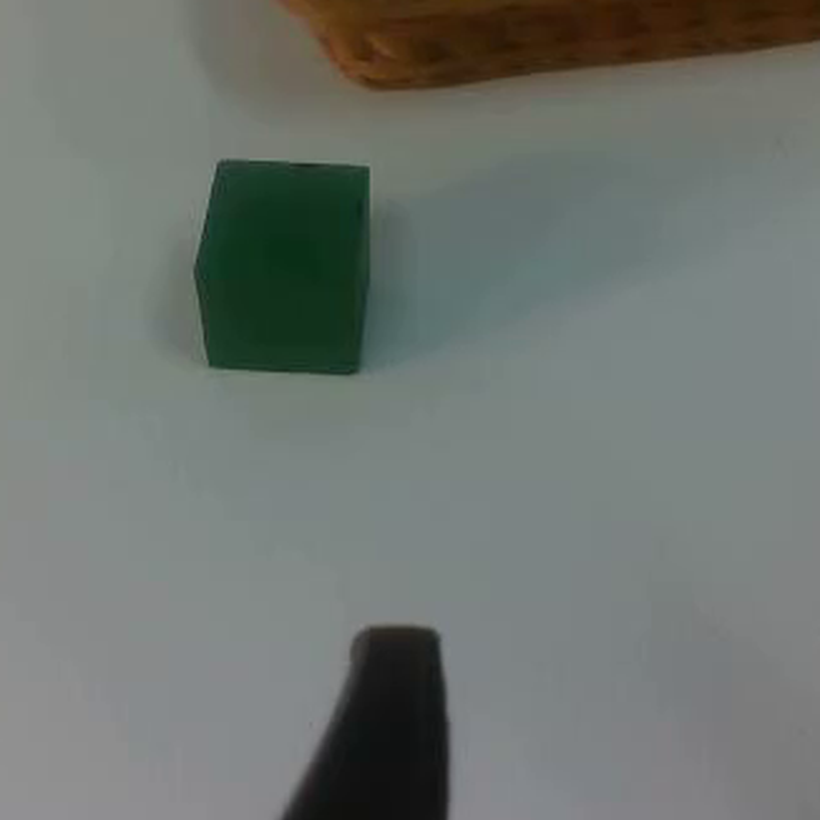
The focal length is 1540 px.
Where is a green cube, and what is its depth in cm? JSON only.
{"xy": [282, 265], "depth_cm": 46.6}
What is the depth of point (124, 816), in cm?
40.8
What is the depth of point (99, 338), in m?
0.514
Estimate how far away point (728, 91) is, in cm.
58.0
